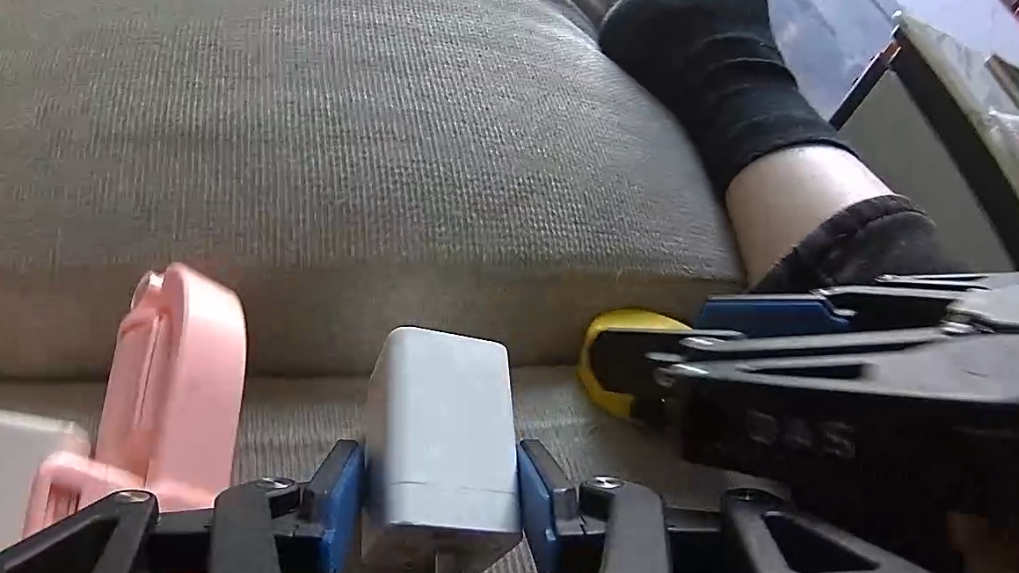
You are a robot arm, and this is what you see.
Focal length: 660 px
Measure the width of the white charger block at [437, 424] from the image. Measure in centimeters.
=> 3.2 centimeters
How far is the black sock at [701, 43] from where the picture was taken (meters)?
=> 0.301 meters
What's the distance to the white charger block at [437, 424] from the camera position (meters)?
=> 0.135 meters
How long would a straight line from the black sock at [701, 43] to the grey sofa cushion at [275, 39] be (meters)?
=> 0.212 meters
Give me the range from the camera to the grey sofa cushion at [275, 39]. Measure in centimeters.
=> 23.7 centimeters
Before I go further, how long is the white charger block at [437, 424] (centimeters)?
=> 4.9 centimeters
